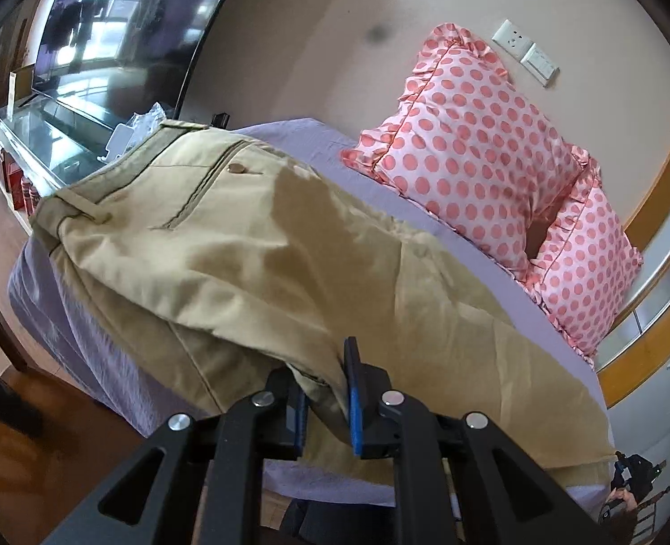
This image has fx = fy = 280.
Give me the difference in range between the surface at (524, 193) and the lilac bed sheet @ (294, 134), the first being farther. (in millimeters) No need to be exact.
86
The surface at (355, 105) is how far from the camera, in millimeters? No need to be exact.
559
Find the depth of the surface at (359, 393). (in millimeters) No need to be exact.
78
Tell me the distance between the camera and the surface at (456, 255). (in millimeters) No need to be exact.
393
Need depth of the surface at (209, 296) from the camera. (in millimeters) No need to be exact.
93
What's the distance between the surface at (359, 393) and the lilac bed sheet @ (294, 134), in millimeters? No need to be exact.
412
Which of the surface at (289, 359) and the surface at (262, 96) is the camera farther from?
surface at (262, 96)
